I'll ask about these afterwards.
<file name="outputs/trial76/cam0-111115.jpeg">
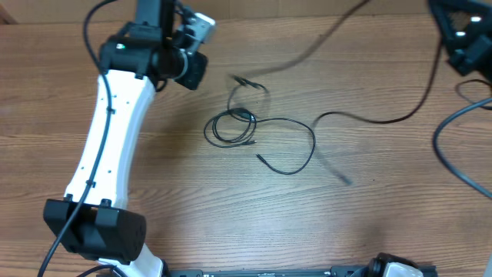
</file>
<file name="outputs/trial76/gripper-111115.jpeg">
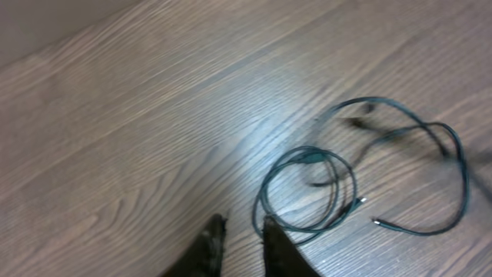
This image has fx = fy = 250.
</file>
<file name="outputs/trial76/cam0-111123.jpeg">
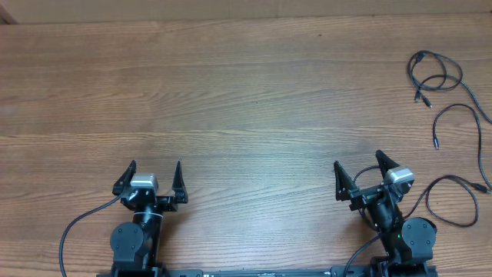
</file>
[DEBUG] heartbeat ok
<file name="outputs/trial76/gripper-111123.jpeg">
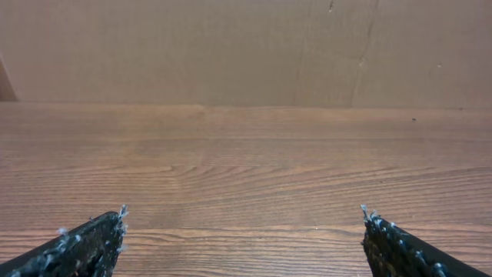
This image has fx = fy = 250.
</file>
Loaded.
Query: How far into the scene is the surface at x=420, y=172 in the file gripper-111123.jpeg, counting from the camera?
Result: 16.1 inches
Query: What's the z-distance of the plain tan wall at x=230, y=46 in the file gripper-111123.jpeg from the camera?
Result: 21.7 inches
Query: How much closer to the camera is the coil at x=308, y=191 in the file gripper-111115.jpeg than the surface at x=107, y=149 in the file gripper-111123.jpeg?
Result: 3.7 inches
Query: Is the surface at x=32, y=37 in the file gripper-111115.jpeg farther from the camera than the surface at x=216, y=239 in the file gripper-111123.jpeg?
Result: yes
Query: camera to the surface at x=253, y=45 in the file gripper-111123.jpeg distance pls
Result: 21.8 inches
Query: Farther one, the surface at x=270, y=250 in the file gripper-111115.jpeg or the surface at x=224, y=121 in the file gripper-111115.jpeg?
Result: the surface at x=224, y=121 in the file gripper-111115.jpeg
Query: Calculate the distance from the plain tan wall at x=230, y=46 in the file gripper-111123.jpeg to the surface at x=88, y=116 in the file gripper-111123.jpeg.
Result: 13.6 inches
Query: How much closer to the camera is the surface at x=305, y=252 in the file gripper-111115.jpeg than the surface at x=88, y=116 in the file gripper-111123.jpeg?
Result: 8.3 inches
